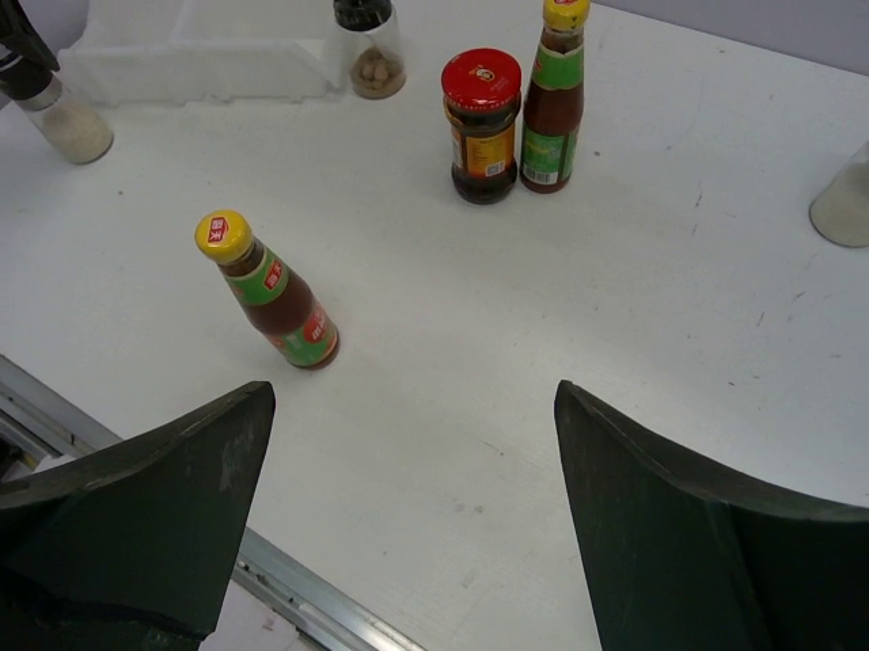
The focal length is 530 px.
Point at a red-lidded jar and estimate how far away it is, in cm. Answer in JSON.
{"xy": [481, 80], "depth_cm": 42.8}
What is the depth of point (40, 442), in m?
0.498
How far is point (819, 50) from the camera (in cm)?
56.5
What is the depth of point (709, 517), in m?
0.067
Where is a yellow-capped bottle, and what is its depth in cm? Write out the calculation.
Location: (279, 304)
Edges: (244, 311), (290, 269)
Size in the image = sqrt((290 - 244)^2 + (311 - 269)^2) = 62 px
Real size: about 4.4 cm
Depth = focal length * real size / size in the image = 530 * 4.4 / 62 = 37.6 cm
